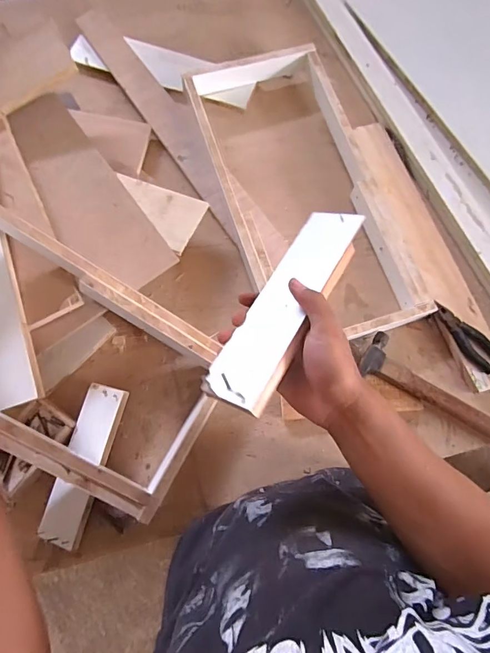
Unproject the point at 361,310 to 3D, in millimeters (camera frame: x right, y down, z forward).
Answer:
(211, -29, 757)

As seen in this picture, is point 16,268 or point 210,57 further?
point 210,57

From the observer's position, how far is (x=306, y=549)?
0.382 meters

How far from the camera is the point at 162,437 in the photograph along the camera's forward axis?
2.280 ft

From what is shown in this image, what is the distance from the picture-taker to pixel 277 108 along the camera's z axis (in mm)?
877

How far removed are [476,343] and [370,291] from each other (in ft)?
0.643

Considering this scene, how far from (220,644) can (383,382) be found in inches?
18.53

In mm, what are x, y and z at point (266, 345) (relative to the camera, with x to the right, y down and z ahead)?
(21, 18, 400)

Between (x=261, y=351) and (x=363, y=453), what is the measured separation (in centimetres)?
13.3

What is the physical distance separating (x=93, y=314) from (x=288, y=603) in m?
0.514

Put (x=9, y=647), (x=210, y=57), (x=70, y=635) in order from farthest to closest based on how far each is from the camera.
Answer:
1. (x=70, y=635)
2. (x=210, y=57)
3. (x=9, y=647)

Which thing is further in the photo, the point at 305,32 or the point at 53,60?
the point at 305,32

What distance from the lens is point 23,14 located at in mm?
905

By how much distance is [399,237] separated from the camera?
741mm

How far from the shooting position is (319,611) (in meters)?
0.318

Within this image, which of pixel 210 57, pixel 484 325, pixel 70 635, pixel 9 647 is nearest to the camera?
pixel 9 647

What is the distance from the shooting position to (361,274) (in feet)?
2.595

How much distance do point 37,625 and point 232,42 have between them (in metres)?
1.057

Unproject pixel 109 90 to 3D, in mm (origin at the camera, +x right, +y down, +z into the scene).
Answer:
(-280, -488, 867)

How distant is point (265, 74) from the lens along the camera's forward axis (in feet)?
2.733

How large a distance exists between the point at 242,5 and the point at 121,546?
1.115m

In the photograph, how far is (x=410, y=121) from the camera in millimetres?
828

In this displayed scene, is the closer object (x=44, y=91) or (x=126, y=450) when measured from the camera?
(x=126, y=450)
